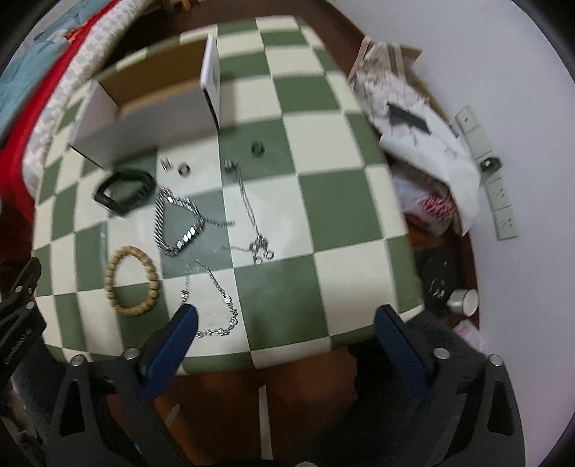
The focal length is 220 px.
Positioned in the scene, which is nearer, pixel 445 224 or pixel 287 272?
pixel 287 272

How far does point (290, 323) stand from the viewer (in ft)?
0.647

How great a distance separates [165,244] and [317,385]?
63.9 cm

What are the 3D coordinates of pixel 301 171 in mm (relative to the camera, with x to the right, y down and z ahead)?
(16, -75, 218)

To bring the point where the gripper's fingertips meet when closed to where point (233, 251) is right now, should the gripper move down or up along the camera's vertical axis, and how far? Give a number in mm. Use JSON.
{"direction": "up", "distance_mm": 30}

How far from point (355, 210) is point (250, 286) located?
12.7cm

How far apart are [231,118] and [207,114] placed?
0.041m

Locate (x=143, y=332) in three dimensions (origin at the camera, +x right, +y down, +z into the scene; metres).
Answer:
(-0.152, 0.095, 0.188)

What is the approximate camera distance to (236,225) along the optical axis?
8.18 inches

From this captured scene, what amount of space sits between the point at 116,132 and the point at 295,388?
74.8cm

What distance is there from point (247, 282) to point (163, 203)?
0.405 ft

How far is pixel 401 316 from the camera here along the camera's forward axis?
202 millimetres

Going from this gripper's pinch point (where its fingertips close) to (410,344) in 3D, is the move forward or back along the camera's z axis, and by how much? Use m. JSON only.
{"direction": "back", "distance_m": 0.059}

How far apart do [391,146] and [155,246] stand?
585mm

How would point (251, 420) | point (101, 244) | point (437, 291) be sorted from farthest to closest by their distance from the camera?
1. point (437, 291)
2. point (251, 420)
3. point (101, 244)

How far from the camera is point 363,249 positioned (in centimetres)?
21.0

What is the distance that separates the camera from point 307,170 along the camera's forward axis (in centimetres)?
21.8

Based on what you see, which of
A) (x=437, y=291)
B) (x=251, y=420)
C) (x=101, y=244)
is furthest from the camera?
(x=437, y=291)

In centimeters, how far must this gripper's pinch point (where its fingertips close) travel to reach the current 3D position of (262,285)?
7.5

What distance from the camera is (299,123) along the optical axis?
0.743 feet

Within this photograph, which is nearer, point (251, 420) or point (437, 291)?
point (251, 420)

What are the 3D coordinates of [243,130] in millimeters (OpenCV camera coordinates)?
(-48, -128, 223)

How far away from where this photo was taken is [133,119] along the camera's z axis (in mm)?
157

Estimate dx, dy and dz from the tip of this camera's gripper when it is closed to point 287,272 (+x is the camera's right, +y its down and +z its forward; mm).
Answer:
(0, -11, 75)

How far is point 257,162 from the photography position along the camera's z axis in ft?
0.713

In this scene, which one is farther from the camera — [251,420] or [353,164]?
[251,420]

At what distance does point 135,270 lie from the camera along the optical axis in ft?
0.645
